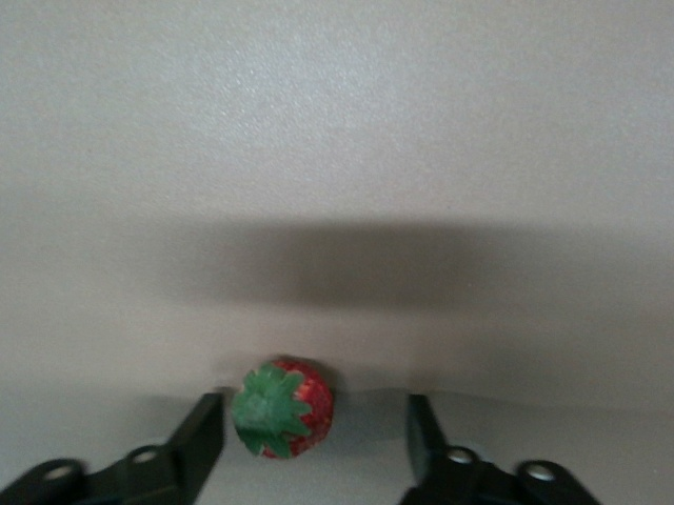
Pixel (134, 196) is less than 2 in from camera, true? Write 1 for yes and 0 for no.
0

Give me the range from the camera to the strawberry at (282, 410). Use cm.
About 13.1 cm

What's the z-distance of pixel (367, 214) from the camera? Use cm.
About 13.6 cm

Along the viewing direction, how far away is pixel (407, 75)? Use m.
About 0.127 m

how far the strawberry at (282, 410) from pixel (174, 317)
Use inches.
About 2.0 in

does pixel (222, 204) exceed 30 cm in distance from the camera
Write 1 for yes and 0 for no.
0

